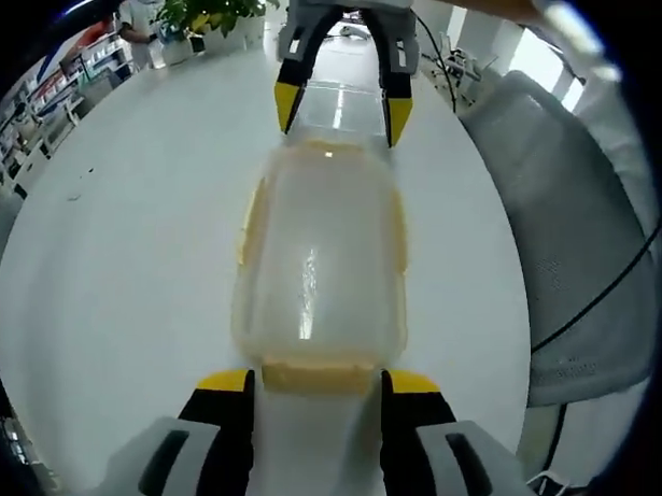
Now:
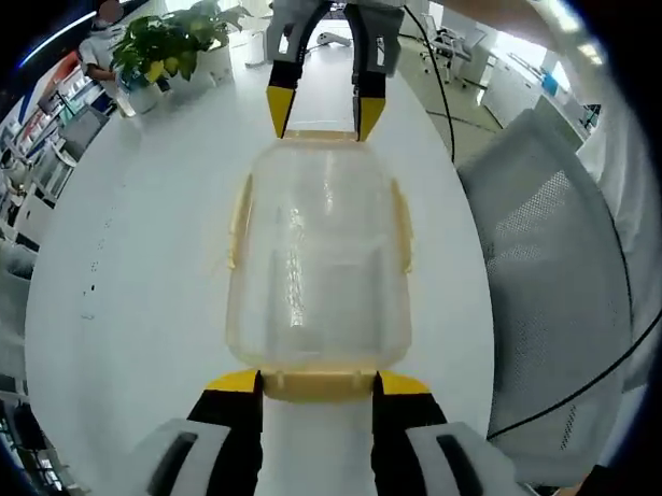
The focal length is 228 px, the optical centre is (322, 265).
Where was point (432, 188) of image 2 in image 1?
[439, 119]
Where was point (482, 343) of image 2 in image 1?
[503, 232]
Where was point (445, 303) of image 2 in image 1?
[461, 185]
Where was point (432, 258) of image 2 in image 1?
[443, 153]
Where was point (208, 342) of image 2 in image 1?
[209, 182]
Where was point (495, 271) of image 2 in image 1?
[501, 189]
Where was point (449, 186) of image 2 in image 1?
[454, 122]
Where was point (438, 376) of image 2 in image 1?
[468, 245]
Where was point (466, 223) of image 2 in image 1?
[470, 145]
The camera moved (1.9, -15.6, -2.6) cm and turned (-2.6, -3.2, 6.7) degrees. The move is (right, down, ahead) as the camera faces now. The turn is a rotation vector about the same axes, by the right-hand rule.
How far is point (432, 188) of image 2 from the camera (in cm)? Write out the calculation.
Match in image 1: (439, 119)
Lens distortion: too large to triangulate
Estimated depth: about 27.2 cm
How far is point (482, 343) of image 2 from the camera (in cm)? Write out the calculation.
Match in image 1: (503, 232)
Lens distortion: too large to triangulate
Estimated depth: about 20.0 cm
